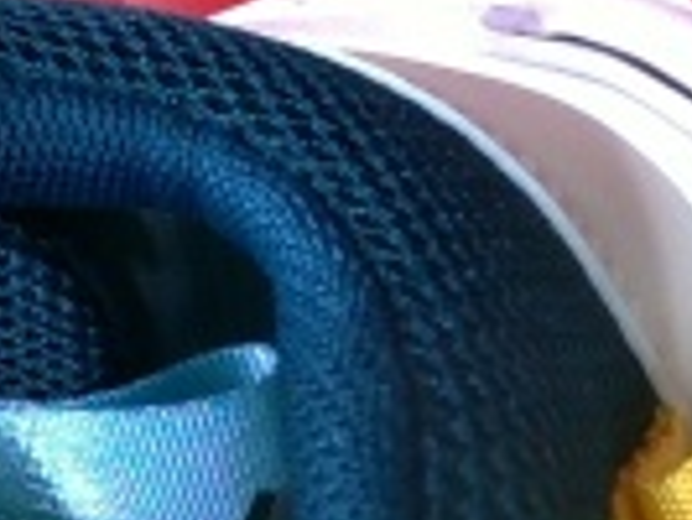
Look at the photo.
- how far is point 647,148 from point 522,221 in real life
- 32 mm
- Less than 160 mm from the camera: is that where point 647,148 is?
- yep
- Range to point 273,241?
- 82 mm
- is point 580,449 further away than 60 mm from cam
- yep
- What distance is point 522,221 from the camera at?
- 84 mm
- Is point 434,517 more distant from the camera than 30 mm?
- yep
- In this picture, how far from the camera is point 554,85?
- 113 mm
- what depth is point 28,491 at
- 101 mm
